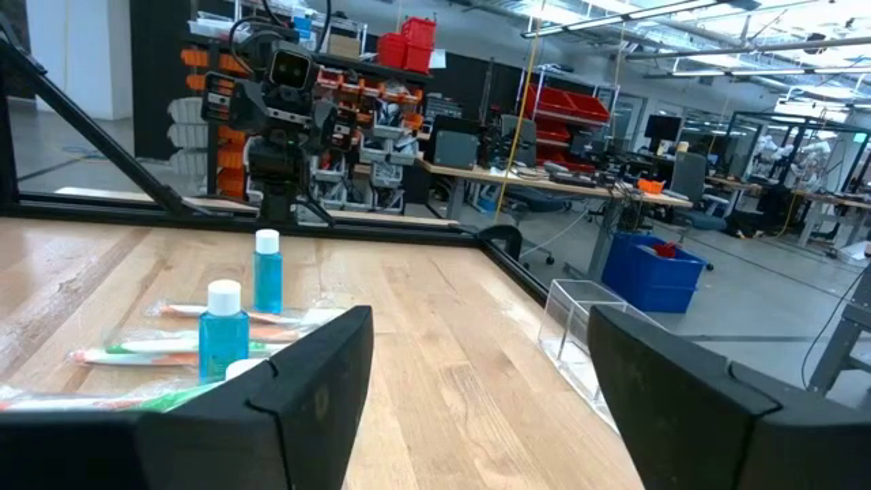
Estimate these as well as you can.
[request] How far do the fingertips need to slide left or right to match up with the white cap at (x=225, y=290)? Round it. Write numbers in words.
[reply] Left by seventeen centimetres
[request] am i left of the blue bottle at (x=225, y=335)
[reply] Nope
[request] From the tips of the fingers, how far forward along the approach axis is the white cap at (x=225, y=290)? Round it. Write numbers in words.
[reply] Nineteen centimetres
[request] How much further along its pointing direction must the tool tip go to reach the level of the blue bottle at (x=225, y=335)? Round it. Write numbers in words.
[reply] Nineteen centimetres
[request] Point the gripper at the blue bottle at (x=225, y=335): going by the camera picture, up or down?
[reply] Down
